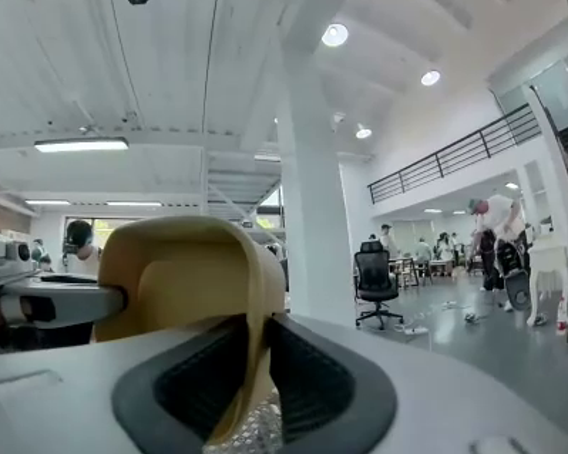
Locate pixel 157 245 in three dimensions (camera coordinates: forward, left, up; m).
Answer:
(0.158, 0.102, -0.016)

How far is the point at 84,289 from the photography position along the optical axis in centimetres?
12.2

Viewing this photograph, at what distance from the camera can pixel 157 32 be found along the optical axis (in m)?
1.077

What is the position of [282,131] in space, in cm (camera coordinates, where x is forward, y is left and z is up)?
(117.9, 0.2, 55.0)

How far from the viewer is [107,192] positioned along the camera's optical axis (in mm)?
3799

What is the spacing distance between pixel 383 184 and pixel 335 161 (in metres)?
6.302

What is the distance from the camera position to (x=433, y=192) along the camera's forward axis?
4.982m

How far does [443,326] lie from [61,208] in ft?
25.786

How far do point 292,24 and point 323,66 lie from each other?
4137 mm

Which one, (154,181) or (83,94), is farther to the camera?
(154,181)

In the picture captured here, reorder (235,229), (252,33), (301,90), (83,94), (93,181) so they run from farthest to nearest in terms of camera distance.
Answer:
1. (93,181)
2. (83,94)
3. (252,33)
4. (301,90)
5. (235,229)

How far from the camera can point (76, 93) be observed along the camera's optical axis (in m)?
1.345

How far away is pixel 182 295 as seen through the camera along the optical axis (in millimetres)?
158

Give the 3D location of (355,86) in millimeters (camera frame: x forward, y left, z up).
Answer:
(4938, -1942, 3652)

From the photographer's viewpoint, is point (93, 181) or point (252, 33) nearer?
point (252, 33)

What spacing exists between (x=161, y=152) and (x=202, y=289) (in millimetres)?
3483

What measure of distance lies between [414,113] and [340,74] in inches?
93.10

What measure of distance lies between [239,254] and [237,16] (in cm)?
180.5

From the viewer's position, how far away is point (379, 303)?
8.772 ft

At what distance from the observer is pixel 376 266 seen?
9.776ft

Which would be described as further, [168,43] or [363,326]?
[363,326]

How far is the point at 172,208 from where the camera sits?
4.641 metres

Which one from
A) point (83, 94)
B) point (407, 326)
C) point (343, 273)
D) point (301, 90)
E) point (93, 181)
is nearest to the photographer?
point (343, 273)
